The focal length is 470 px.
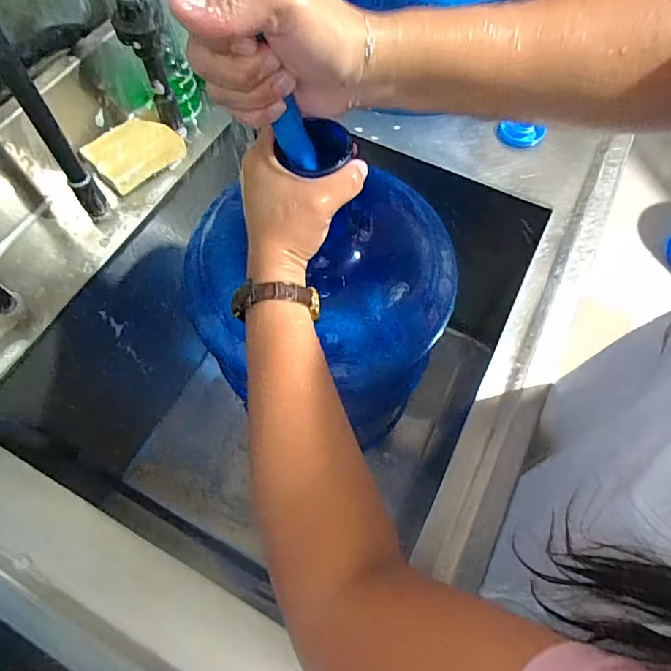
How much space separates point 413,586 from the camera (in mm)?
234

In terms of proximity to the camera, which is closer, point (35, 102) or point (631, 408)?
point (631, 408)

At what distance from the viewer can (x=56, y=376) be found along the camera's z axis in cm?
56.8

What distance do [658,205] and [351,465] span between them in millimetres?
1838

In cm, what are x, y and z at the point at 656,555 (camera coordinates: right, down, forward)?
(11.4, 7.8, 16.5)

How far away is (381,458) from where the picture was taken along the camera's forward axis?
77.3cm

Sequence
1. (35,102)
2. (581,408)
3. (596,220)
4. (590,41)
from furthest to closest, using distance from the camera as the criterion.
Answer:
1. (596,220)
2. (35,102)
3. (581,408)
4. (590,41)

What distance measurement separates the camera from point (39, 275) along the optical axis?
1.698 ft

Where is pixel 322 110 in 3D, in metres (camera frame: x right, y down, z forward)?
(-0.008, -0.138, 0.286)

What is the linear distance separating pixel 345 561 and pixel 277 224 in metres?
0.210

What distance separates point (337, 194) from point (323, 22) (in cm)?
9.7

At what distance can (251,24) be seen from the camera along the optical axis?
219mm

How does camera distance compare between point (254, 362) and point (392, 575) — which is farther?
point (254, 362)

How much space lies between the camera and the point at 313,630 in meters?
0.220

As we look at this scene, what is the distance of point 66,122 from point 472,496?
615 mm

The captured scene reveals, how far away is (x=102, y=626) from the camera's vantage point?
37.5cm

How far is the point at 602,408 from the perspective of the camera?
0.330 meters

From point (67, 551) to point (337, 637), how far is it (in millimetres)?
310

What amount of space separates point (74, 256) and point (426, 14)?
45.1 centimetres

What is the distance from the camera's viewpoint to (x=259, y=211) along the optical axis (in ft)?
1.038

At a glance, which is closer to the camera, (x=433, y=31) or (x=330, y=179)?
(x=433, y=31)

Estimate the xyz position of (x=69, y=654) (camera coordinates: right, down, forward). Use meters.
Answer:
(-0.208, 0.250, 0.365)

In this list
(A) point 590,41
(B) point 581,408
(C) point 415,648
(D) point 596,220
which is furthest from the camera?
(D) point 596,220
